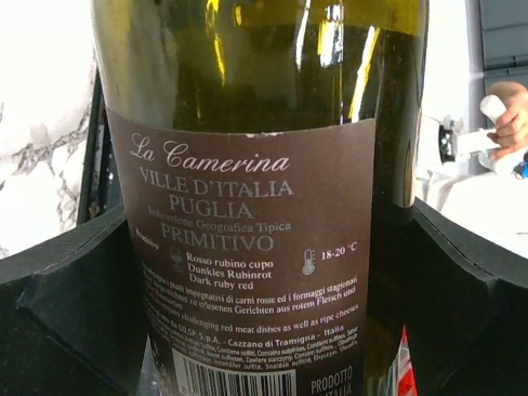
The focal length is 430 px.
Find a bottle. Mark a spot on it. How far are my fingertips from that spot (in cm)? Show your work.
Where the fingertips would meet: pixel (278, 195), depth ≈ 14.9 cm
Bottle: pixel (259, 3), depth ≈ 6.8 cm
Forward = object depth − fingertip depth = 6.8 − 14.9 = -8.1 cm
Right of the fingertips ≈ 0.1 cm
Down from the fingertips ≈ -4.1 cm
Straight-line distance = √(forward² + right² + down²) = √((-8.1)² + 0.1² + (-4.1)²) = 9.1 cm
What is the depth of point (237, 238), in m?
0.076
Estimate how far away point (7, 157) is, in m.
0.237
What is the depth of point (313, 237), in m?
0.078
